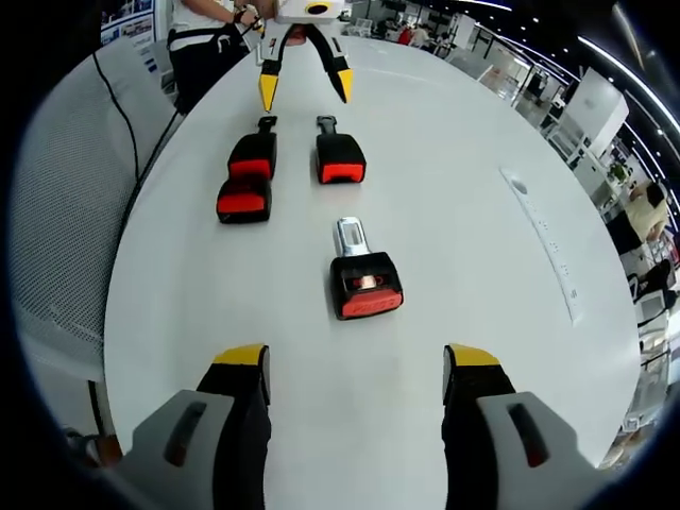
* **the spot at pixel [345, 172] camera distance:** 23cm
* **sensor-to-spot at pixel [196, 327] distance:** 14cm
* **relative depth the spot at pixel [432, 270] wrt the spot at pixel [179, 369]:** 8cm
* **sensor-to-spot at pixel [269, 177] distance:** 22cm
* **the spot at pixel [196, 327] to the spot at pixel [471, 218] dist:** 32cm
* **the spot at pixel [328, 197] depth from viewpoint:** 23cm
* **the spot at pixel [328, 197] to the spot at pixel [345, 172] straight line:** 3cm
